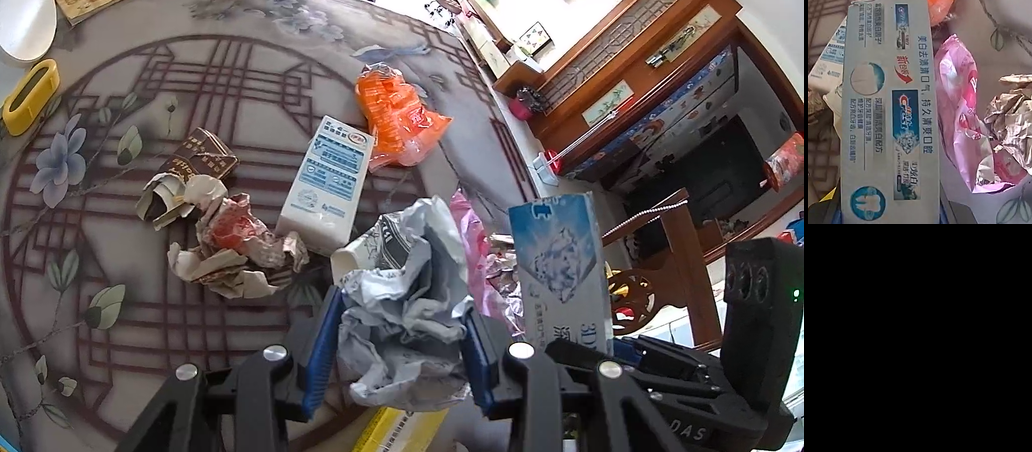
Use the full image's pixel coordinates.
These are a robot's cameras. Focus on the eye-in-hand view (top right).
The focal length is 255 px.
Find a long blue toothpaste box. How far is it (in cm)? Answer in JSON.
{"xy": [888, 140], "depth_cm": 9.3}
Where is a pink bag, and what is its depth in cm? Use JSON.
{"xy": [960, 107], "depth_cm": 20.4}
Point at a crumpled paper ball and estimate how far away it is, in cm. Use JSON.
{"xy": [1024, 115], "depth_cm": 16.5}
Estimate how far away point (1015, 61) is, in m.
0.246
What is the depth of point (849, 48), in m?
0.100
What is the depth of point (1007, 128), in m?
0.182
